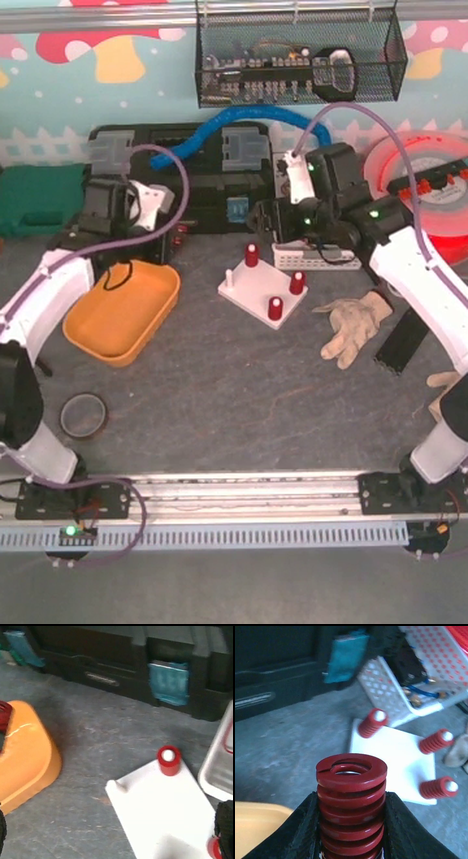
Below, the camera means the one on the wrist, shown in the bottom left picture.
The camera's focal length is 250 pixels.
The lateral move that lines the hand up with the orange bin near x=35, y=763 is 12 cm left.
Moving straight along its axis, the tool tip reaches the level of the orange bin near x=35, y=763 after 29 cm.
